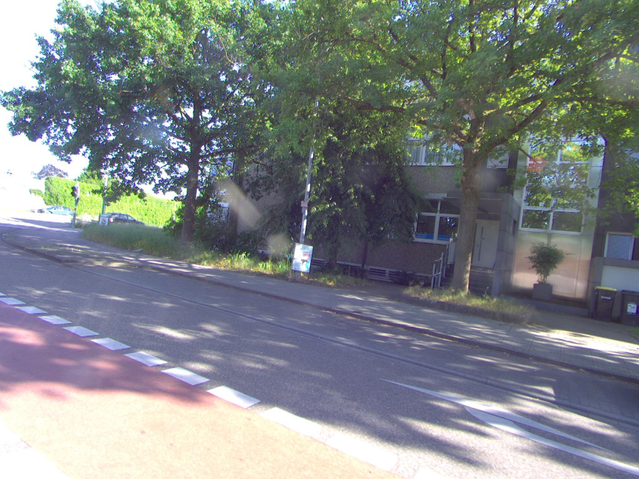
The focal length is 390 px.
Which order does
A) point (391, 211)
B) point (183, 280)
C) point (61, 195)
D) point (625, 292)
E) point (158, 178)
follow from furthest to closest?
point (61, 195) > point (158, 178) > point (391, 211) > point (625, 292) > point (183, 280)

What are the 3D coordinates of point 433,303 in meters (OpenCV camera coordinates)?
(3.08, 1.67, 10.55)

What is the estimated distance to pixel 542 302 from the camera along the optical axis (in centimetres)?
1391

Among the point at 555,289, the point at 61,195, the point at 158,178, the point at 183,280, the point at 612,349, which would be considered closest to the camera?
the point at 612,349

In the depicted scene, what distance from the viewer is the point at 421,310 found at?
1013 cm

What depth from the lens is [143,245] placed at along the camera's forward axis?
17.2m

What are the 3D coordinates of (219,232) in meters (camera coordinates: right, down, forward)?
(-4.93, -0.31, 19.55)

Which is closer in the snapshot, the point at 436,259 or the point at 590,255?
the point at 590,255

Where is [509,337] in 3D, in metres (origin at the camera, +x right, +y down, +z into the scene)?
(4.01, 1.98, 8.20)

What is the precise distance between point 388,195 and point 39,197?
2517 inches

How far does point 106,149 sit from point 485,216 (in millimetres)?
18295

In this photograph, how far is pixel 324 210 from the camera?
14810 mm

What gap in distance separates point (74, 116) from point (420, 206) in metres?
13.2

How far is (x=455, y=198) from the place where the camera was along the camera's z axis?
1560cm

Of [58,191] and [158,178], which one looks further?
[58,191]

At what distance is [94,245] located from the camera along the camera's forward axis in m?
17.8

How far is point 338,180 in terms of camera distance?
15.1m

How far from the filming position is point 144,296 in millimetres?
8668

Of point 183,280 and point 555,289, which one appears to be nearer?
point 183,280

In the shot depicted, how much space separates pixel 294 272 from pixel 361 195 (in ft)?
16.5

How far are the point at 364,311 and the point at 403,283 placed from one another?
30.1 ft

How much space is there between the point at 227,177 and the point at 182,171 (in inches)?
102

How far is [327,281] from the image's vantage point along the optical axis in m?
13.0
